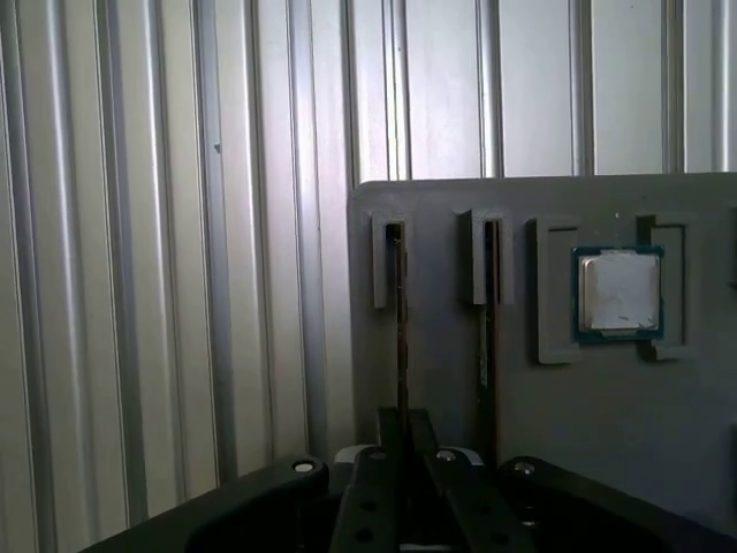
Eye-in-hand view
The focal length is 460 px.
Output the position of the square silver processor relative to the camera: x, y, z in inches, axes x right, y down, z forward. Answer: (3.8, 0.0, 6.9)
